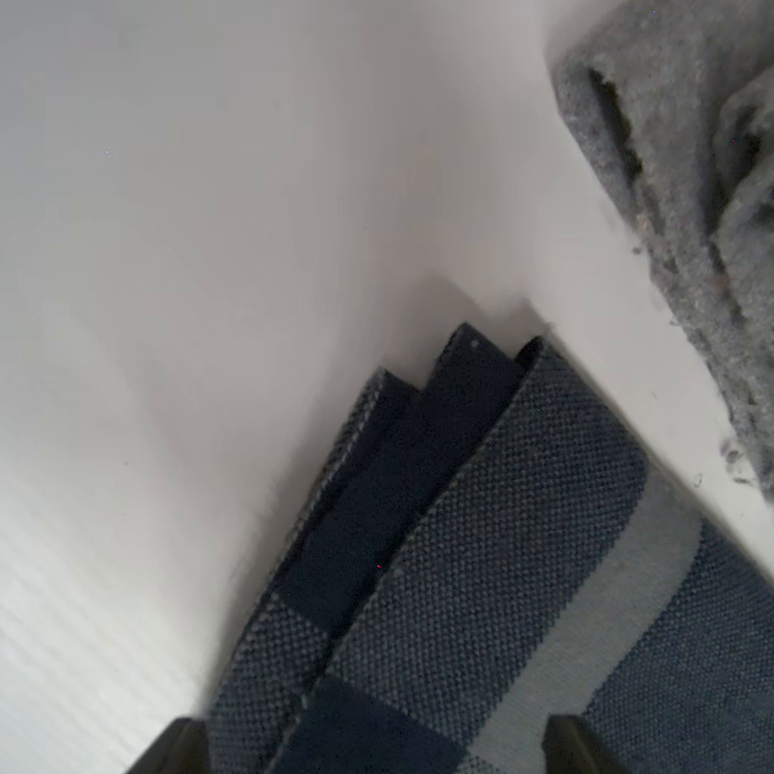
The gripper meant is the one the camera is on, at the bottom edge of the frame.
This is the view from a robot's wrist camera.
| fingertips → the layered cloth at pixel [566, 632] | 3.5 in |
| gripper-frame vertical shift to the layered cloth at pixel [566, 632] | down: 1.3 in |
